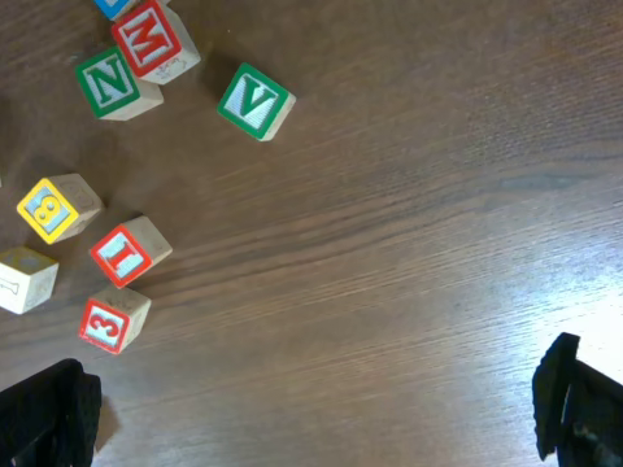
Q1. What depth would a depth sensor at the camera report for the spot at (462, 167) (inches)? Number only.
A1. 9.9

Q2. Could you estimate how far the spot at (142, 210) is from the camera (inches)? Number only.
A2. 10.8

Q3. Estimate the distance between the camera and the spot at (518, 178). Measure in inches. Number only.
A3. 9.8

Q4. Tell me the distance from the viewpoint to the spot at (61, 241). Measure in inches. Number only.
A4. 11.2

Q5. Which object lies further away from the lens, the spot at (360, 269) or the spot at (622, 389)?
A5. spot at (360, 269)

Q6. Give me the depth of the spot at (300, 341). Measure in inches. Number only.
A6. 11.2

